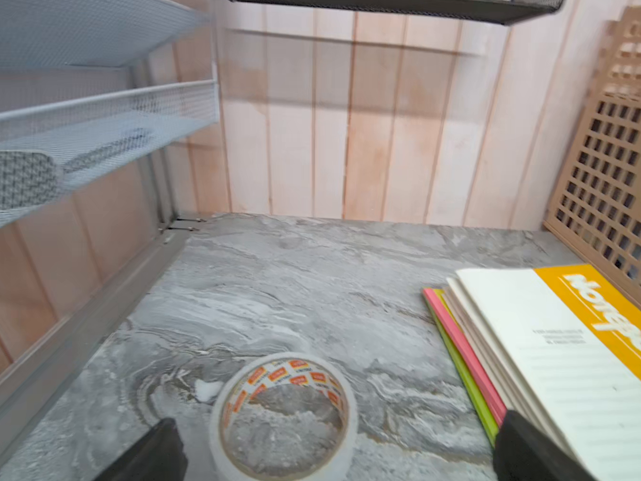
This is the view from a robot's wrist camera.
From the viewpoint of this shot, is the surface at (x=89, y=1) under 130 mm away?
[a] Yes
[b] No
b
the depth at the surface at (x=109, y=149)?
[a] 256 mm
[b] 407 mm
a
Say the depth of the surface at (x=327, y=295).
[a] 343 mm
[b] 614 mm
a
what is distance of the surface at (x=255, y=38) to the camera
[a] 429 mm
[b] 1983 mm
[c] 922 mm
a
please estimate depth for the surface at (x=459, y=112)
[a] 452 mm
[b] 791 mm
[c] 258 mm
a
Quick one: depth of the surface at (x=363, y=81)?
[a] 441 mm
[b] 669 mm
a
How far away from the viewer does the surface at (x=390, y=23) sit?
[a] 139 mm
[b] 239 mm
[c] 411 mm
c
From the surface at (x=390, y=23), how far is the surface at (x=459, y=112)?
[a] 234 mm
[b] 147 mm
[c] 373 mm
b
